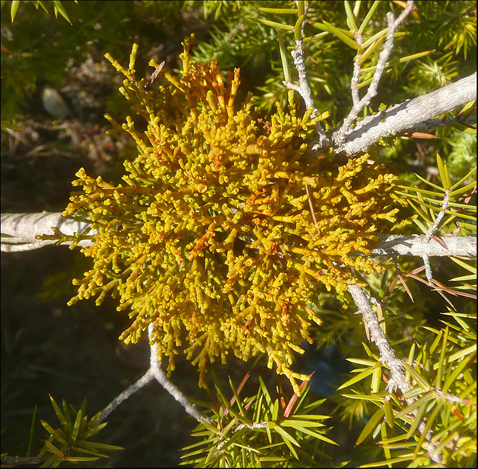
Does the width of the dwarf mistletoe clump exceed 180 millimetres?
no

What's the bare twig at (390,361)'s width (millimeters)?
about 4 millimetres

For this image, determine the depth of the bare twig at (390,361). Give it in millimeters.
about 130 millimetres

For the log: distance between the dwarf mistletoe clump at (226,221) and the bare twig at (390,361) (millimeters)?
about 59 millimetres

